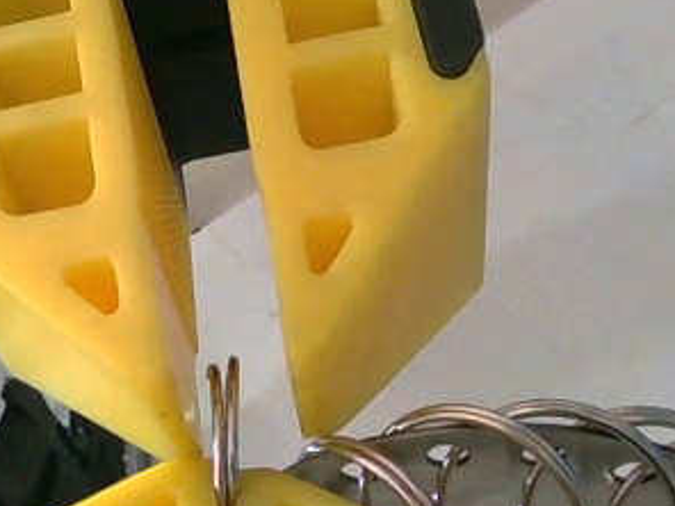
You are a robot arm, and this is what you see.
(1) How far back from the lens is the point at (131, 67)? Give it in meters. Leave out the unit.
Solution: 0.108
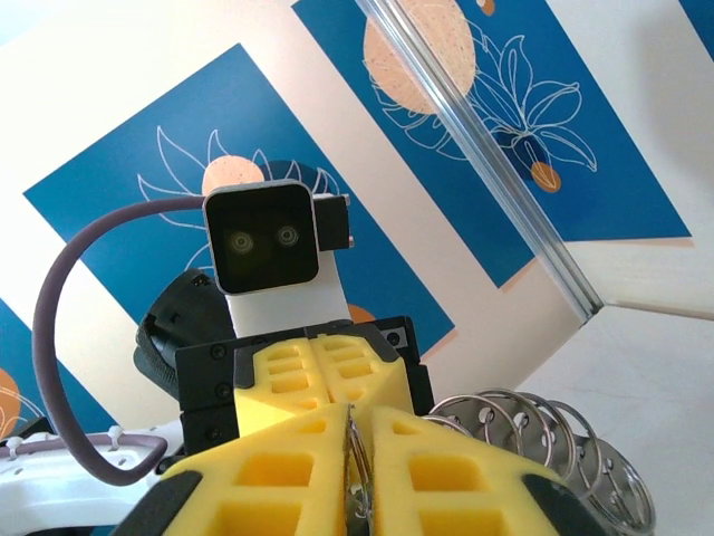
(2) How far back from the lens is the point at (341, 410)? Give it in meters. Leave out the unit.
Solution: 0.086
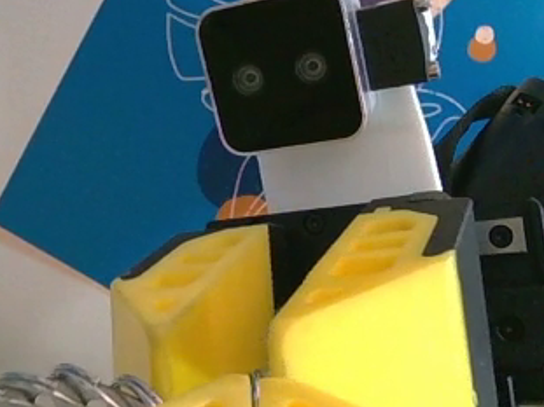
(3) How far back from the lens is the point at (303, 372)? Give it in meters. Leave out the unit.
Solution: 0.103
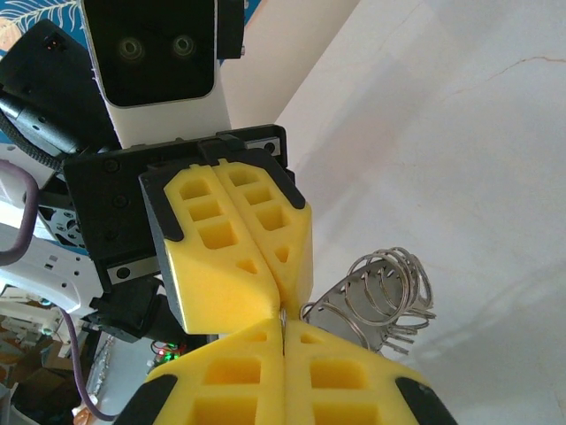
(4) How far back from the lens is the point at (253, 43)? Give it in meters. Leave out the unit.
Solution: 0.633
